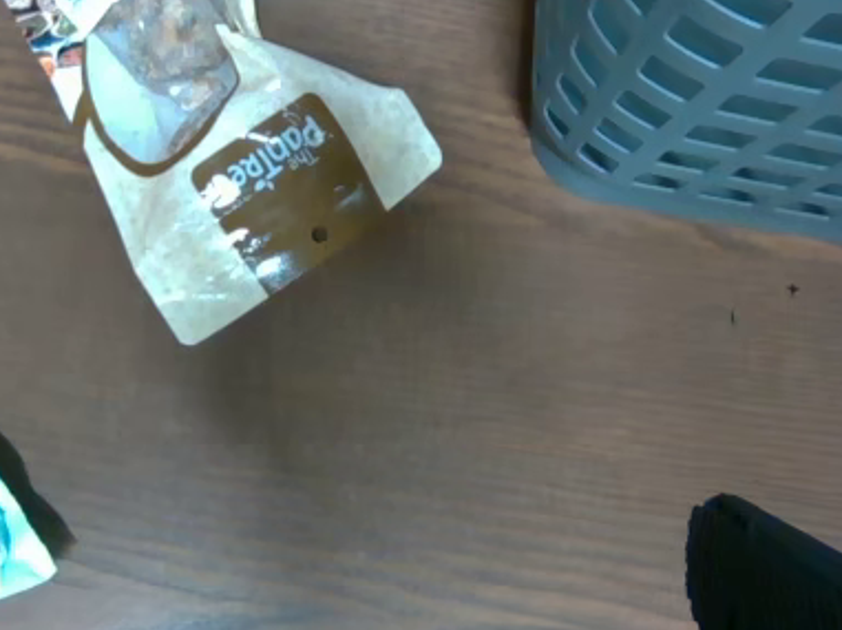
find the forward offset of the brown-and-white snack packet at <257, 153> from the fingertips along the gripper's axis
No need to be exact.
24 cm
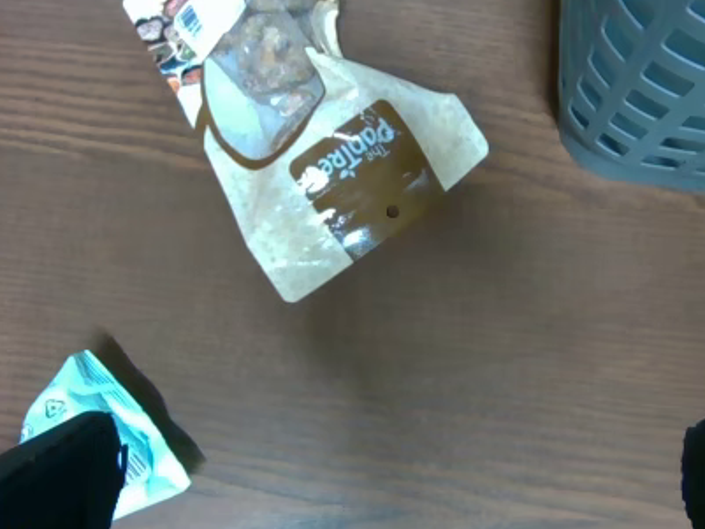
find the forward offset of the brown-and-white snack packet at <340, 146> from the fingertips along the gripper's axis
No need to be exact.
24 cm
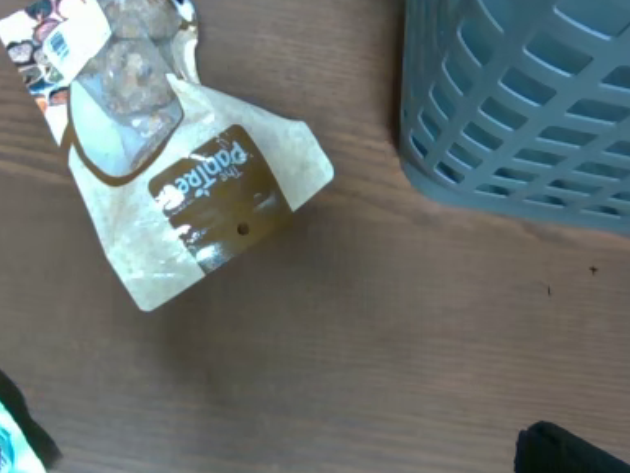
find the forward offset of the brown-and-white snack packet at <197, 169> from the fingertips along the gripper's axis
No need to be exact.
24 cm
